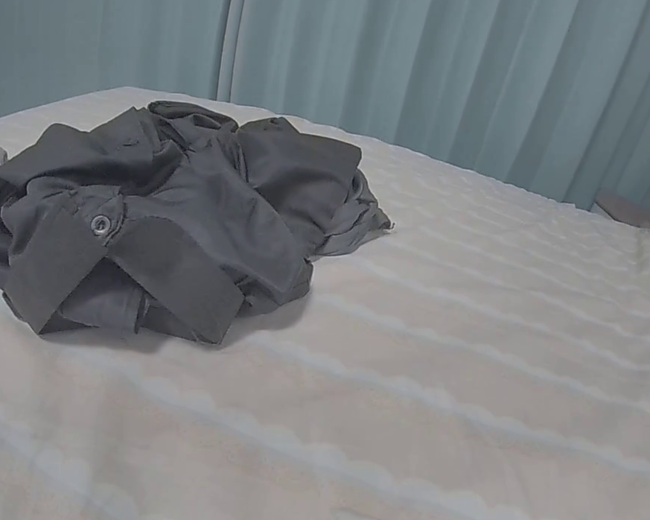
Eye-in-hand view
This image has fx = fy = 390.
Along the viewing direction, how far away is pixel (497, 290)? 0.418 m.
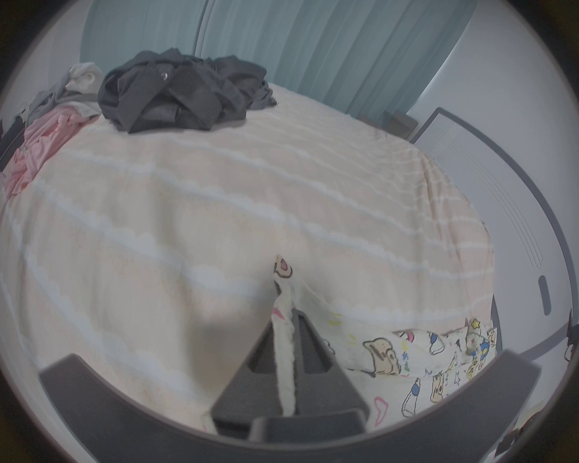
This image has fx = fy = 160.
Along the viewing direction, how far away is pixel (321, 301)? 0.110 m.
